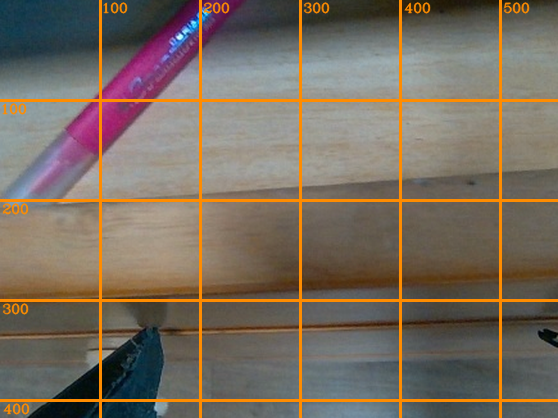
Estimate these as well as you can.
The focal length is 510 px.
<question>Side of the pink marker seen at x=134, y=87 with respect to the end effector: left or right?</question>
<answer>Left, judging by the image.</answer>
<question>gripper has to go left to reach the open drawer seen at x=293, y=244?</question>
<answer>yes</answer>
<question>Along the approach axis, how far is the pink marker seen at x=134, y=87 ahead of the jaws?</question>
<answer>4.7 inches in the pointing direction.</answer>
